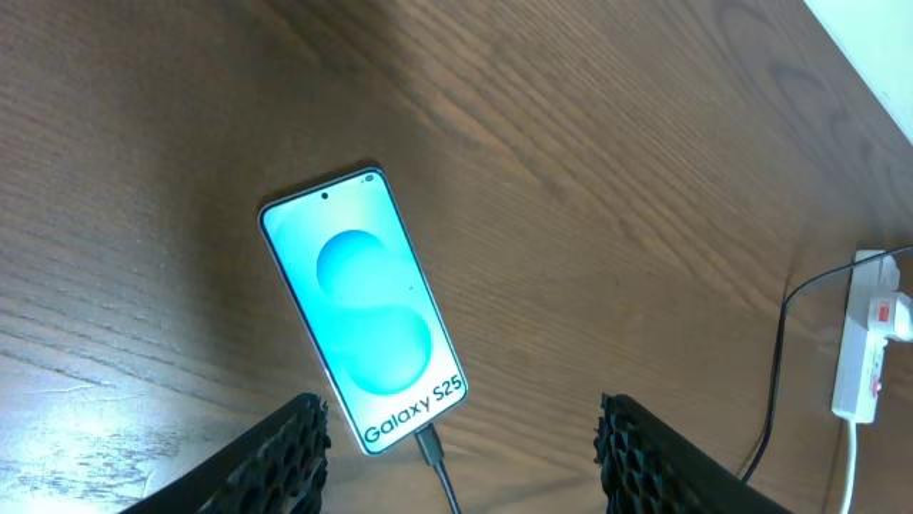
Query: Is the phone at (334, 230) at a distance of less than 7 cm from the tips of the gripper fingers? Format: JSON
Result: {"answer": false}
